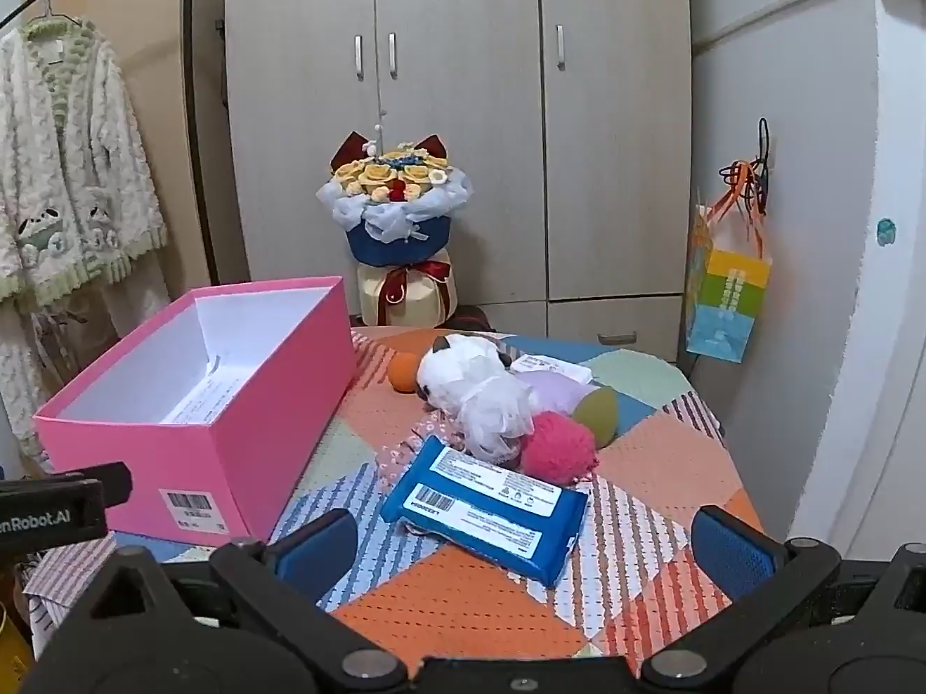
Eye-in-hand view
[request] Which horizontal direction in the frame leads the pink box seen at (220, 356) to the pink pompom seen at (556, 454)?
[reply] right
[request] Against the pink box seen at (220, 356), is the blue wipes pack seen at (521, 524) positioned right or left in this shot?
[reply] right
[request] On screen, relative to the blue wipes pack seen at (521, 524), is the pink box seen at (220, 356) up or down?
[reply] up
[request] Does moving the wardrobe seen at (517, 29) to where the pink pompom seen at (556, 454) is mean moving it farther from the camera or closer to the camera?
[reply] closer
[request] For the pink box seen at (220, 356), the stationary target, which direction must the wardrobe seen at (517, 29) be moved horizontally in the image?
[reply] left
